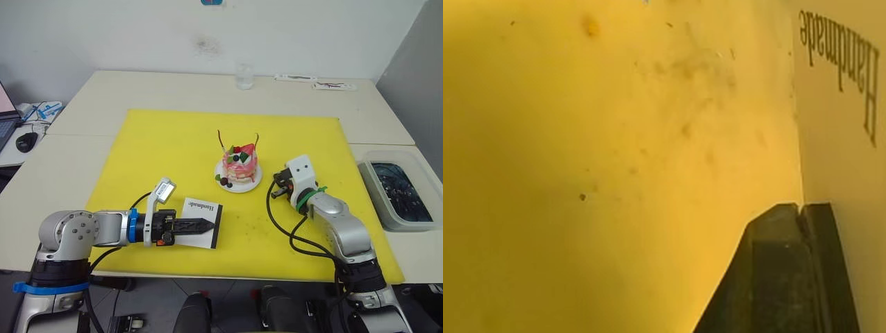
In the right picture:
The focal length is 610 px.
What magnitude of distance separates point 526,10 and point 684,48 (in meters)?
0.064

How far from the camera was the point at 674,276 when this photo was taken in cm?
15.8

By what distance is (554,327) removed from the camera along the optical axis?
4.79 inches

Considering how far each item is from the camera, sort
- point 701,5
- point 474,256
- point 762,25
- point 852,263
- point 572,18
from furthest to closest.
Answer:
point 762,25, point 701,5, point 572,18, point 474,256, point 852,263

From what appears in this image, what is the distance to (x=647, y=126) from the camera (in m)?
0.166

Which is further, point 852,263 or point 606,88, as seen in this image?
point 606,88

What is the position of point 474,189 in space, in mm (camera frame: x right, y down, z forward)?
(-33, 4, 115)

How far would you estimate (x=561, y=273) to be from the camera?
0.416ft

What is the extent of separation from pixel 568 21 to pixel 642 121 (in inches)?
1.25

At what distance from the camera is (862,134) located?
0.062 metres

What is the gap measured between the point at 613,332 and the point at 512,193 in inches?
1.47

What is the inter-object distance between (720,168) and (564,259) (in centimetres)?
7.6

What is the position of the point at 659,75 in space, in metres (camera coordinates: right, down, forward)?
(-0.001, -0.026, 0.177)

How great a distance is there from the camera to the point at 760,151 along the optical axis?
22.1cm

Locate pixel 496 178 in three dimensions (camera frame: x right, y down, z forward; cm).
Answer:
(-3.0, 0.2, 12.0)

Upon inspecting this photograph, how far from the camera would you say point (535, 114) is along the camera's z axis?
13.2 centimetres

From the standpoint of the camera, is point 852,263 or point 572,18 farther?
point 572,18

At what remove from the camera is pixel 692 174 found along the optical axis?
178 mm

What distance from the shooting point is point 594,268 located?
0.135 meters

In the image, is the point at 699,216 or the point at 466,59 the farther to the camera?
the point at 699,216

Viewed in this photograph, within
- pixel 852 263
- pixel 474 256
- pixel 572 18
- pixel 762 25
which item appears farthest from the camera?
pixel 762 25
